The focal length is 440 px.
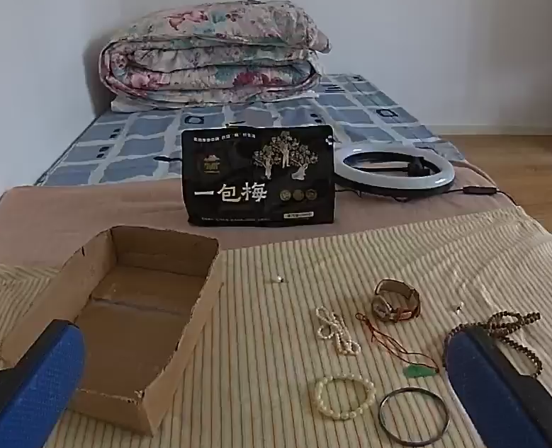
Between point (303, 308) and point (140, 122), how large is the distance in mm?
954

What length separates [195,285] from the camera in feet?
1.80

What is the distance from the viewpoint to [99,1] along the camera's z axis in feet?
4.42

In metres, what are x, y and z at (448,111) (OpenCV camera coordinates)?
(0.858, -0.550, 2.003)

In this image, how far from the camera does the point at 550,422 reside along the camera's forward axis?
0.218ft

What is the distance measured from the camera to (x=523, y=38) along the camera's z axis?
182.0 centimetres

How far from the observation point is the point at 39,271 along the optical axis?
568mm

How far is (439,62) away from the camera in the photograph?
1.88m

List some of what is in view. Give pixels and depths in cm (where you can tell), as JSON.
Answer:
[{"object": "open cardboard box", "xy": [134, 323], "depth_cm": 48.7}, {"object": "green pendant", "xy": [417, 370], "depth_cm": 42.7}, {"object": "ring light", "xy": [394, 169]}, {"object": "dark bangle", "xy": [414, 415]}, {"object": "cream bead bracelet", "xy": [346, 397]}, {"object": "watch", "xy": [396, 301], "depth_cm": 52.1}]

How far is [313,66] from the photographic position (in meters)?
1.37

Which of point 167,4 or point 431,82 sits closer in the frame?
point 167,4

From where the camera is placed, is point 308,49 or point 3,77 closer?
point 3,77

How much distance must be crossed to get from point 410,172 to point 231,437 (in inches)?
25.14

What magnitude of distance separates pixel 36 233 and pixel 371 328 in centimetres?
55.7

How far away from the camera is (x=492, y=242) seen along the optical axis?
0.62 meters

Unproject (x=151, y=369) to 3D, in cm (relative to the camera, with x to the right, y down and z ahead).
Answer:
(-12.8, 15.3, 42.6)

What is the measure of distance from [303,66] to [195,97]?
1.217 ft

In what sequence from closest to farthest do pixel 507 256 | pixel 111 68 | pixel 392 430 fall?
pixel 392 430 < pixel 507 256 < pixel 111 68
